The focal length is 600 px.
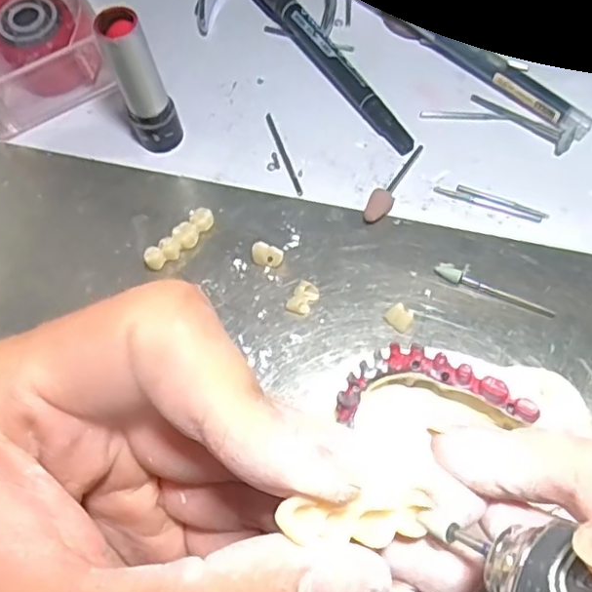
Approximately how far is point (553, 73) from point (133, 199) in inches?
7.68

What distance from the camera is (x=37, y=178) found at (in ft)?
0.870

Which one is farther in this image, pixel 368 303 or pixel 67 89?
pixel 67 89

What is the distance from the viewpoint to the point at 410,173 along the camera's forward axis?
0.826 ft

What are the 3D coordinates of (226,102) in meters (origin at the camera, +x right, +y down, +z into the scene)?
(-0.031, -0.086, 0.275)

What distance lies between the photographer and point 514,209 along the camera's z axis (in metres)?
0.242

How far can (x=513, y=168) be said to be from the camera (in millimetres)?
251

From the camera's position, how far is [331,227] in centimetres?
24.4

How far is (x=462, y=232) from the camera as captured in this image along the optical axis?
239mm

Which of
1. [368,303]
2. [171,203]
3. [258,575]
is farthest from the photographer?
[171,203]

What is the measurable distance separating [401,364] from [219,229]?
0.113 metres

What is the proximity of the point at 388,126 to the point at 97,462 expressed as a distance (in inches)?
7.35

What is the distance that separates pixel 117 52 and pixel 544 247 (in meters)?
0.176

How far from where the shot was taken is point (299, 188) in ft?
0.834

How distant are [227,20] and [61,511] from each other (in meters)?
0.251

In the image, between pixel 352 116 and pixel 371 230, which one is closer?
pixel 371 230

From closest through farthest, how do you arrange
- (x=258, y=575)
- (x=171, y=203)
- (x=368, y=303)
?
(x=258, y=575)
(x=368, y=303)
(x=171, y=203)

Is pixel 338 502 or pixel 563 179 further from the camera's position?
pixel 563 179

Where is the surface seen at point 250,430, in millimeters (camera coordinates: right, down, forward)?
(-8, 23, 101)

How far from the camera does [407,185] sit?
0.250m

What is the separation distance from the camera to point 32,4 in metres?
0.266

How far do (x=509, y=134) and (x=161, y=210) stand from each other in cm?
15.1

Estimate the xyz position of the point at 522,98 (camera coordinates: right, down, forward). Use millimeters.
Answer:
(97, -85, 258)
